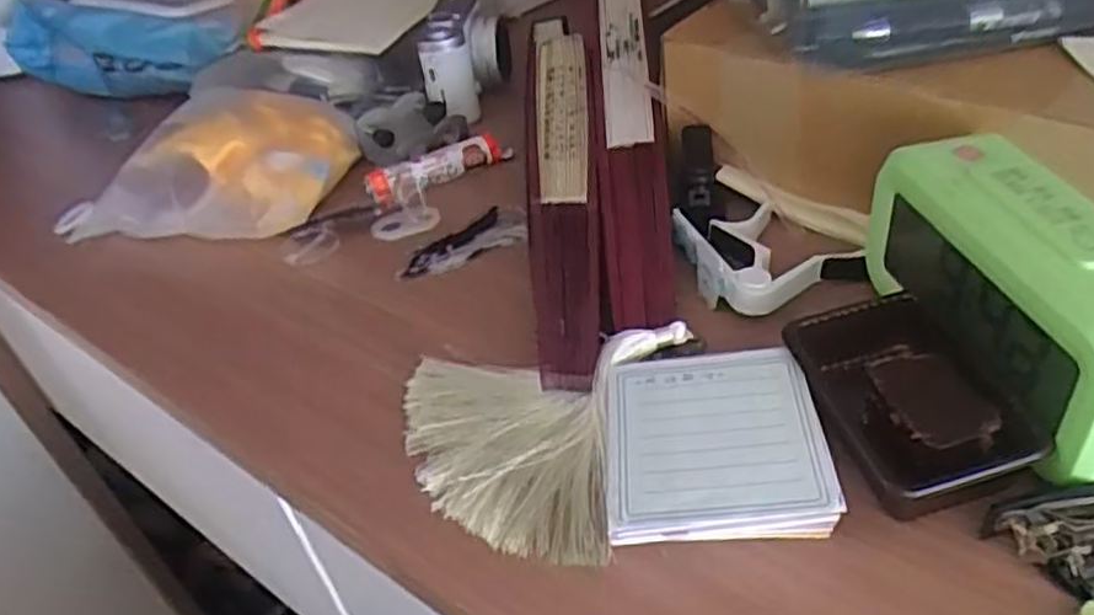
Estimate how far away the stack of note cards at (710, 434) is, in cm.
29.8
